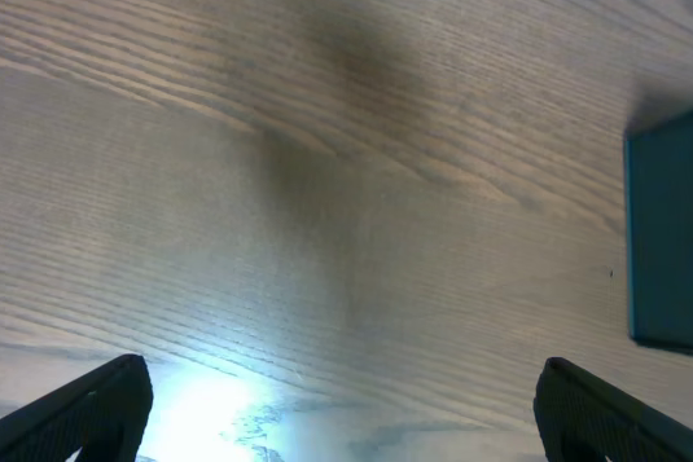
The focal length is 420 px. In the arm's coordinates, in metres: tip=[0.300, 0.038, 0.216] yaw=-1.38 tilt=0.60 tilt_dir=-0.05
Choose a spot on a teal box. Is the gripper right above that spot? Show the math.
Teal box: pixel (687, 155)
Where the gripper would land: (289, 312)
Gap right in the picture ≈ 0.293 m
Gap up in the picture ≈ 0.121 m
Picture right, in the arm's axes = (cos(yaw), sin(yaw)) = (cos(-1.38), sin(-1.38)) = (0.190, -0.982)
Picture up, in the arm's axes = (-sin(yaw), cos(yaw)) = (0.982, 0.190)
Move = gap right * picture right + gap up * picture up = 0.293 * (0.190, -0.982) + 0.121 * (0.982, 0.190) = (0.174, -0.265) m
Goal = tip + move = (0.300, 0.038) + (0.174, -0.265) = (0.474, -0.227) m
Length of the move = sqrt(0.174^2 + (-0.265)^2) = 0.317 m
Lined up (within 0.02 m)? 0.317 >= 0.02, so no
